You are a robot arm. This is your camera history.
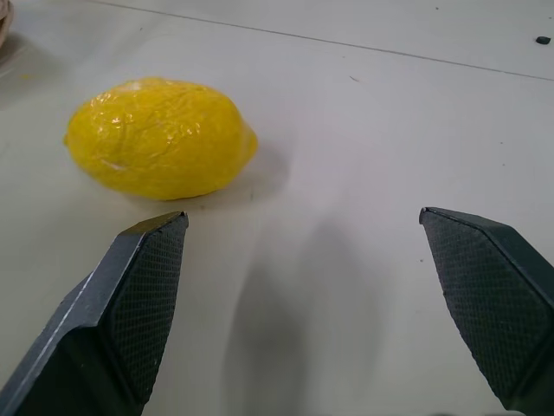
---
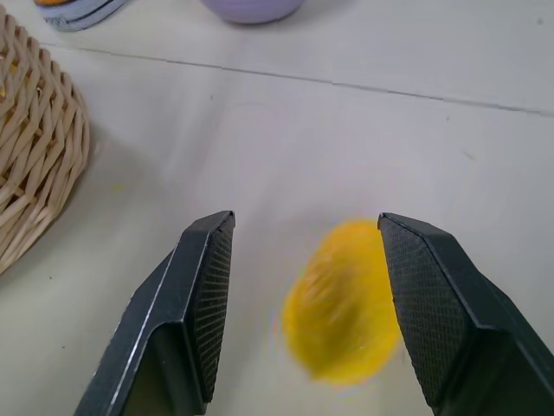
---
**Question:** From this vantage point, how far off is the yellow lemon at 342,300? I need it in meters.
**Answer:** 0.120 meters.

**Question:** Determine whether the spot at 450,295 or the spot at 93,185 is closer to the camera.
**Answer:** The spot at 450,295.

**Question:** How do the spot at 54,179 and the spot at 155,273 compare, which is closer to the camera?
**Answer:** The spot at 155,273.

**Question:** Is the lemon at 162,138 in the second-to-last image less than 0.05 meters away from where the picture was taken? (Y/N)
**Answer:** N.

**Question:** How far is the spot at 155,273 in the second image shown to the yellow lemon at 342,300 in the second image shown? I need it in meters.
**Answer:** 0.073 meters.

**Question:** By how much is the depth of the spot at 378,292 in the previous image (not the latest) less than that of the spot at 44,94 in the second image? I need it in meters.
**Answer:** 0.061 meters.

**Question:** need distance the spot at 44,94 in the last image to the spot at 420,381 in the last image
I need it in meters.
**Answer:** 0.227 meters.

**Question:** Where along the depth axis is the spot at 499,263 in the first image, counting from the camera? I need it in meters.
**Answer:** 0.068 meters.

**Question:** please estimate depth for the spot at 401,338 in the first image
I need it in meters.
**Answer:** 0.121 meters.

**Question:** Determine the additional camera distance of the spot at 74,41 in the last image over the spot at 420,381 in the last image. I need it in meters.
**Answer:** 0.261 meters.

